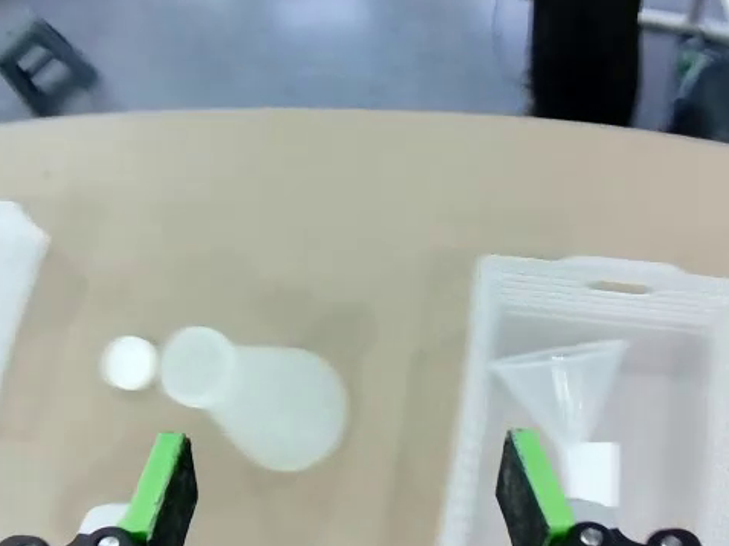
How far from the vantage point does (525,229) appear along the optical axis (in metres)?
0.469

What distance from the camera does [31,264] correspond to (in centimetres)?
57.8

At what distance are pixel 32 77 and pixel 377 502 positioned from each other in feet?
7.977

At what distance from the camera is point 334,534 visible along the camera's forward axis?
41.0cm

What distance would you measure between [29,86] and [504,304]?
7.553 feet

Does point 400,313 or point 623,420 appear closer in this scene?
point 623,420

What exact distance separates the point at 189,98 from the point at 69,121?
1.262m

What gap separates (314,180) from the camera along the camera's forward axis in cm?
54.2

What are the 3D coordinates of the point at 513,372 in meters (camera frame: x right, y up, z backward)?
(0.119, -0.079, -0.426)

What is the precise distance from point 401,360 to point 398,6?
5.453 feet

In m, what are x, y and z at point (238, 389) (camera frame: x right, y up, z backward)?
(-0.074, -0.069, -0.316)

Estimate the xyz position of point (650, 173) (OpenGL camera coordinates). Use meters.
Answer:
(0.266, 0.093, -0.461)

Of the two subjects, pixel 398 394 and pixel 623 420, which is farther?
pixel 398 394

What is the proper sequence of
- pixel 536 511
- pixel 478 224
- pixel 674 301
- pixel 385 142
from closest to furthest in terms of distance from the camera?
pixel 536 511
pixel 674 301
pixel 478 224
pixel 385 142

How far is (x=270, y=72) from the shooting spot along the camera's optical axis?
5.912ft

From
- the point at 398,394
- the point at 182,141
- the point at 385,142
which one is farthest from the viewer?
the point at 182,141

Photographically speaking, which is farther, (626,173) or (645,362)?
(626,173)

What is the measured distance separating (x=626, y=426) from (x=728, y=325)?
0.116 metres

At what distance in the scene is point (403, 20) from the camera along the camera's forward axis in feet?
5.724

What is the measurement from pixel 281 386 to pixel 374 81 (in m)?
1.476

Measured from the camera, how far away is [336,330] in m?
0.477

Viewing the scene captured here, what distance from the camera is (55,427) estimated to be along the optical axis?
1.691 ft

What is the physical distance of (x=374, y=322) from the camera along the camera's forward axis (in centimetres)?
47.1
